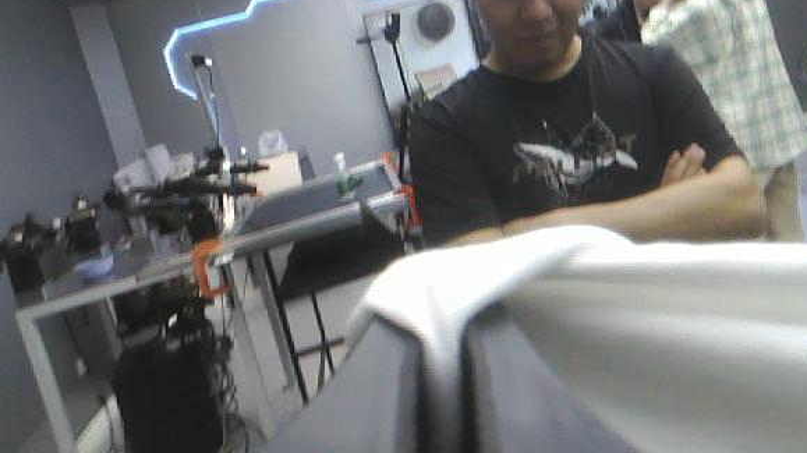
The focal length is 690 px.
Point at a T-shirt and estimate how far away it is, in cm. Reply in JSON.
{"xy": [506, 149], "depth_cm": 92.9}
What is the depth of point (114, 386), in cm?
258.0
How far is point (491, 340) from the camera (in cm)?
9.2
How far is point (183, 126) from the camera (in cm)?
518.6
